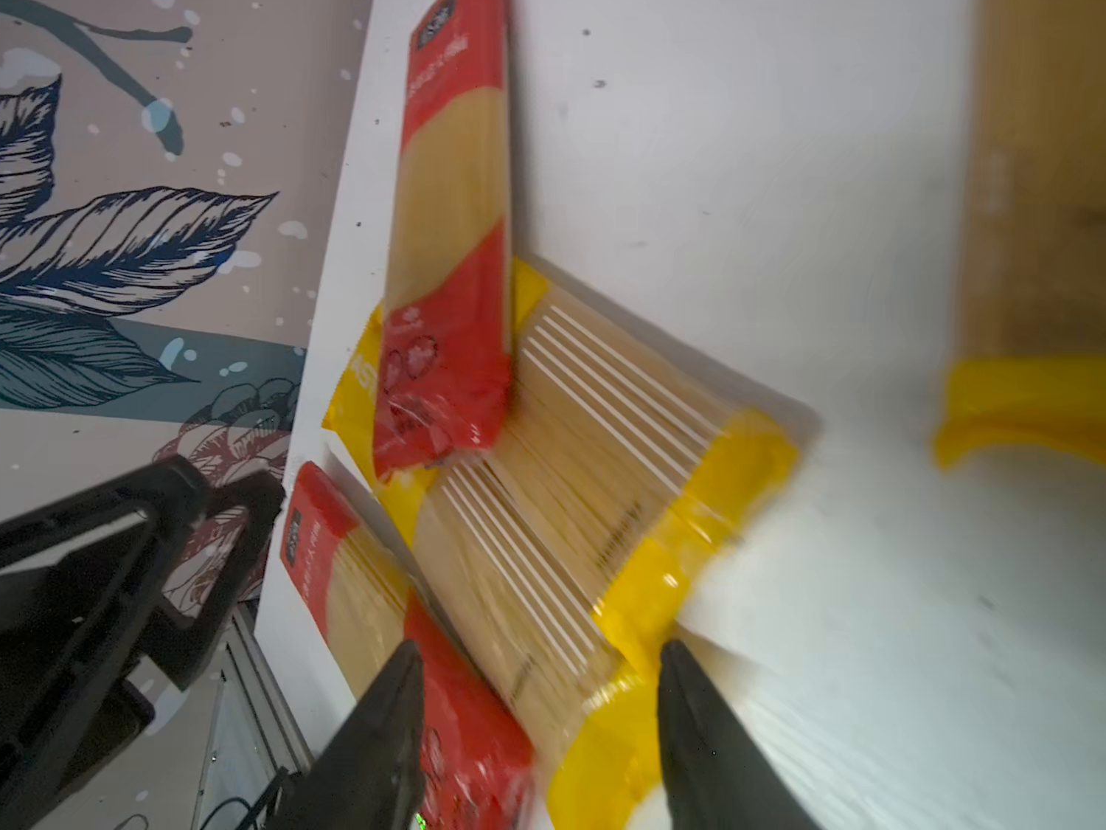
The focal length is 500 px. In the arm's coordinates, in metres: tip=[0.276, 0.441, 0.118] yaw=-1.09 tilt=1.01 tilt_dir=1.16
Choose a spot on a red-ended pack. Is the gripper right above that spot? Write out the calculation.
Red-ended pack: at (442, 373)
Going straight down, the gripper lands at: (758, 598)
Offset right in the image ≈ -0.108 m
Offset up in the image ≈ 0.083 m
Image right, in the arm's axes = (cos(yaw), sin(yaw)) = (cos(-1.09), sin(-1.09)) = (0.462, -0.887)
Image up, in the arm's axes = (-sin(yaw), cos(yaw)) = (0.887, 0.462)
Move = offset right · image right + offset up · image up = -0.108 · (0.462, -0.887) + 0.083 · (0.887, 0.462) = (0.024, 0.134) m
Target = tip + move = (0.276, 0.441) + (0.024, 0.134) = (0.300, 0.575) m
Length of the move = √(0.024² + 0.134²) = 0.136 m
Lined up (within 0.02 m)? 0.136 ≥ 0.02, so no
